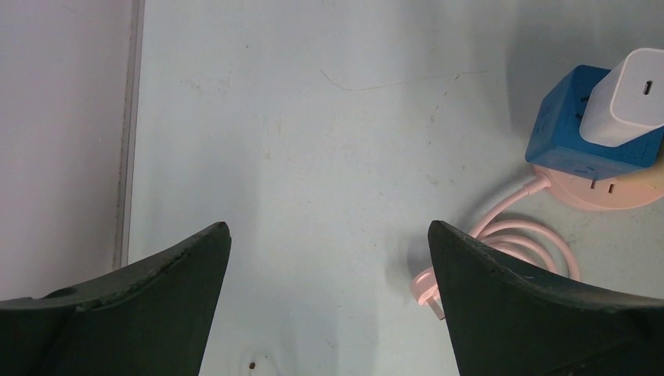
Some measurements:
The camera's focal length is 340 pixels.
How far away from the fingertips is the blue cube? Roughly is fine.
The blue cube is 0.18 m away.
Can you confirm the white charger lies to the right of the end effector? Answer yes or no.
yes
